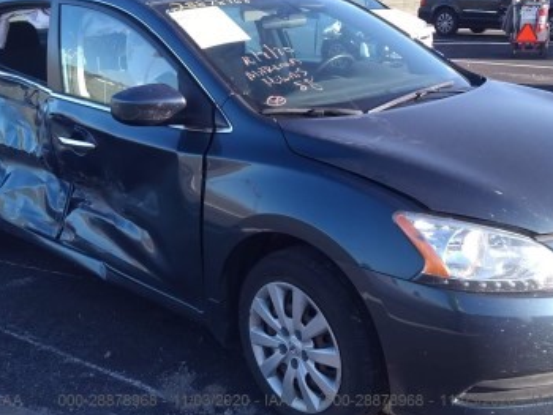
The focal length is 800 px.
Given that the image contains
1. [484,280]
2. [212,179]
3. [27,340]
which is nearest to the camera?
[484,280]

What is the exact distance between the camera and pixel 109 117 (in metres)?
3.69

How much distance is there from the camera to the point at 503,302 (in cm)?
254

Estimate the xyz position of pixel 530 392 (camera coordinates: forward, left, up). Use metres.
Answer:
(2.65, -0.85, -0.62)

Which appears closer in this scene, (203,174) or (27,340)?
(203,174)

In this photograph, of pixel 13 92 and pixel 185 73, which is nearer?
pixel 185 73

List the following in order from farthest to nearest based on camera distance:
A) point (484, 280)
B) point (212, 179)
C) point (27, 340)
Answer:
point (27, 340) > point (212, 179) > point (484, 280)

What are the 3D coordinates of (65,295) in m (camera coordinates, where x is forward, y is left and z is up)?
(4.48, 1.16, -0.49)

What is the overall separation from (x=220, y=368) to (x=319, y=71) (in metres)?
1.42

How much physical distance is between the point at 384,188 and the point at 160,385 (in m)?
1.44

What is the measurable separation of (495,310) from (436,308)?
0.61 feet

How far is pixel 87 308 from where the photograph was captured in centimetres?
431

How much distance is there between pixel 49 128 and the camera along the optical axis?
406 centimetres

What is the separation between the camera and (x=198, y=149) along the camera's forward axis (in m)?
3.29

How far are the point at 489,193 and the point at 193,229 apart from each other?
4.07 ft

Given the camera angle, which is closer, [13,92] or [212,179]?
[212,179]

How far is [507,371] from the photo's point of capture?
257cm

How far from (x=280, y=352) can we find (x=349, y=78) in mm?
1331

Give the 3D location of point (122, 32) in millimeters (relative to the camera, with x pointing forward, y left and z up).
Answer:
(3752, 710, 811)

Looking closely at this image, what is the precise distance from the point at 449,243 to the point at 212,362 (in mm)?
1508

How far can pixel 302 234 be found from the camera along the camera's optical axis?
286cm

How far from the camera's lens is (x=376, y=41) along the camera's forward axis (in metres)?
4.09
